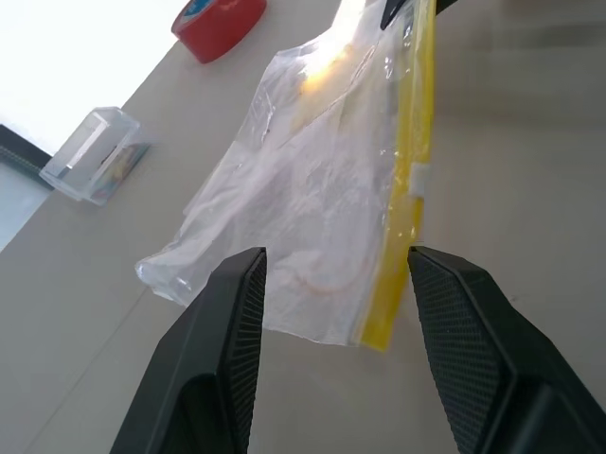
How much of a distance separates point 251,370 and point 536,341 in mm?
51

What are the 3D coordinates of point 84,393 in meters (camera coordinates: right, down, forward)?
(-0.164, 0.125, 0.281)

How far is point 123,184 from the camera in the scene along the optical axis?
0.468m

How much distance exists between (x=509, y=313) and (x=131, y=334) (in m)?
0.281

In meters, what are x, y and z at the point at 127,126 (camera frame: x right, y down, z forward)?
(-0.223, -0.133, 0.478)

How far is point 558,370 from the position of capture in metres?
0.060

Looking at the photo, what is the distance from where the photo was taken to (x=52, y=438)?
0.909 feet

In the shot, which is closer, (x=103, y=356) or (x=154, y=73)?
(x=103, y=356)

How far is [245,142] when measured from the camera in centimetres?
30.1

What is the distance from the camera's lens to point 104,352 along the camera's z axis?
0.293 m

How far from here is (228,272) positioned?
81 mm

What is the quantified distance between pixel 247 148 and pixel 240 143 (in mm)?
15

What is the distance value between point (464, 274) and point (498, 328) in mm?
15

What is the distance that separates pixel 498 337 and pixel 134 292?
0.300 m

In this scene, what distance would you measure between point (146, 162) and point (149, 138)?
0.168 feet

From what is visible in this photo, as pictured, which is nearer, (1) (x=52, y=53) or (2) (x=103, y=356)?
(2) (x=103, y=356)

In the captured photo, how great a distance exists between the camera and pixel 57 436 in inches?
10.80

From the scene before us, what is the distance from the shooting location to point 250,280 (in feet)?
0.257

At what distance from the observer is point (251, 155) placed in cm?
28.2

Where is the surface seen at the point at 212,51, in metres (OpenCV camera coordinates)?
(-0.122, -0.245, 0.512)
